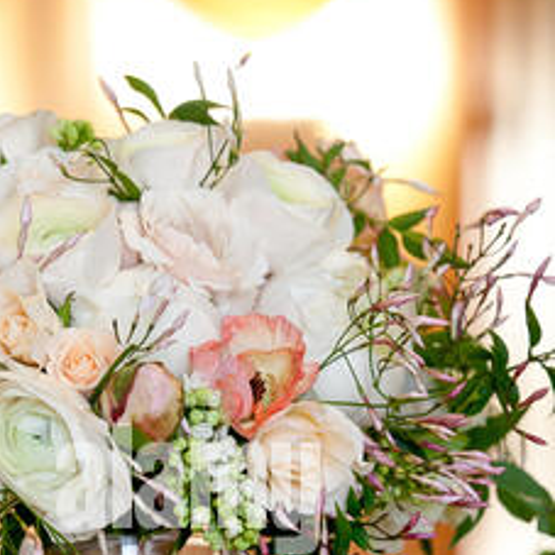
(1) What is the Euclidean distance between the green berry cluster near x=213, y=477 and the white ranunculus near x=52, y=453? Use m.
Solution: roughly 0.066 metres
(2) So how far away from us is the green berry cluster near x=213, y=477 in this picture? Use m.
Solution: roughly 0.988 metres
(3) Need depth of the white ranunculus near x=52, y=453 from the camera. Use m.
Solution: roughly 0.990 metres
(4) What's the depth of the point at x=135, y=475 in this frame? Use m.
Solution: roughly 0.997 metres
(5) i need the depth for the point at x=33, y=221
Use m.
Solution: roughly 1.045 metres
